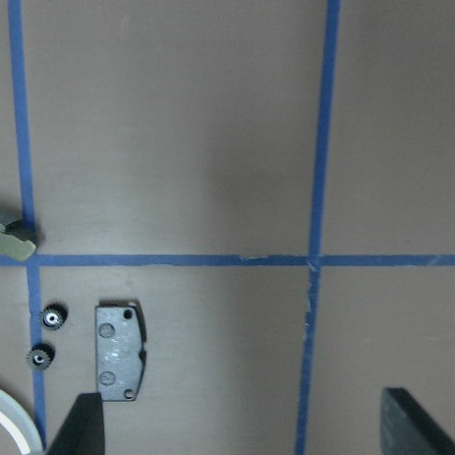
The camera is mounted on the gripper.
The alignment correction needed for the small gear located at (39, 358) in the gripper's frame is 16.1 centimeters to the left and 7.9 centimeters down.
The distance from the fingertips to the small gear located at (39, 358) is 30.1 centimeters.
